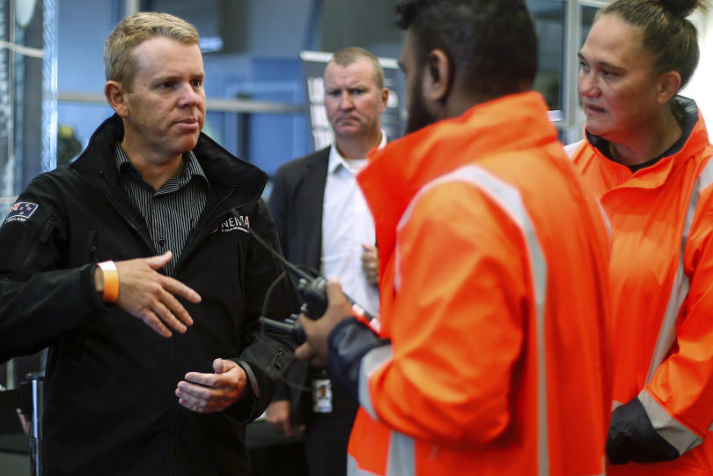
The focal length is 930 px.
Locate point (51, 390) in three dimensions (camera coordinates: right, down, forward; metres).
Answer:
(-0.63, 0.31, 1.92)

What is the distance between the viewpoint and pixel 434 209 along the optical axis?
4.05ft

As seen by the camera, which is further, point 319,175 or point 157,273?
point 319,175

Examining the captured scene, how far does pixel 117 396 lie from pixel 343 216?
160cm

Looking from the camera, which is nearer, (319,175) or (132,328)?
(132,328)

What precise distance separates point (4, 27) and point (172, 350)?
2110 millimetres

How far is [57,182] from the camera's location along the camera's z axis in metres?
1.92

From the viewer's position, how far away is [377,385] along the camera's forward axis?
4.28 ft

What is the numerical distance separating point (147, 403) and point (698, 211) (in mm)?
1179

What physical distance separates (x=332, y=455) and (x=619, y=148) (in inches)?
64.3

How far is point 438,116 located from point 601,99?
72cm

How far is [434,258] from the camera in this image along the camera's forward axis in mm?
1226

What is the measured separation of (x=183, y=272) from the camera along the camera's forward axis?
76.6 inches

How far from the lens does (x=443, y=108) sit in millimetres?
1384

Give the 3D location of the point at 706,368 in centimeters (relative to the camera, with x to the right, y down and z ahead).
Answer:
(69, 26, 183)

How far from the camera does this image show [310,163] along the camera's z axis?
3.48 metres

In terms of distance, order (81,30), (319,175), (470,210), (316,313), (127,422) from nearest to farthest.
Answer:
(470,210)
(316,313)
(127,422)
(319,175)
(81,30)

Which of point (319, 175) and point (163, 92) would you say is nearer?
point (163, 92)

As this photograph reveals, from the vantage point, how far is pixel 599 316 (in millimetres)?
1425

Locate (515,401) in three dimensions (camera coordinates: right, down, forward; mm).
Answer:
(228, 234, 1335)

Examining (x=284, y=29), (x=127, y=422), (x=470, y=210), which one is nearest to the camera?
(x=470, y=210)

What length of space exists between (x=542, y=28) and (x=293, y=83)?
3241mm

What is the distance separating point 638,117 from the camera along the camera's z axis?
1976mm
